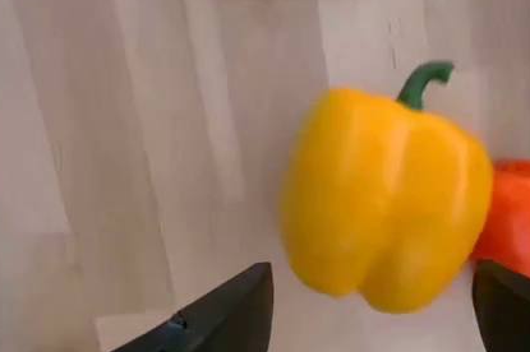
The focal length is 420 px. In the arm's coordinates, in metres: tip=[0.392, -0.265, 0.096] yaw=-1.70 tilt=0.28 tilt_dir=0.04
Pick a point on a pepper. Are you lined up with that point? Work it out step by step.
Pepper: pixel (387, 217)
Where the gripper would land: (364, 269)
Gap right in the image: about 0.007 m
Gap up in the image: about 0.018 m
Image right, in the arm's axes = (cos(yaw), sin(yaw)) = (cos(-1.70), sin(-1.70)) = (-0.129, -0.992)
Image up, in the arm's axes = (-sin(yaw), cos(yaw)) = (0.992, -0.129)
Move = gap right * image right + gap up * image up = 0.007 * (-0.129, -0.992) + 0.018 * (0.992, -0.129) = (0.017, -0.009) m
Goal = tip + move = (0.392, -0.265) + (0.017, -0.009) = (0.409, -0.274) m
Distance to move = sqrt(0.017^2 + (-0.009)^2) = 0.019 m
Lined up (within 0.02 m)? 0.019 < 0.02, so yes
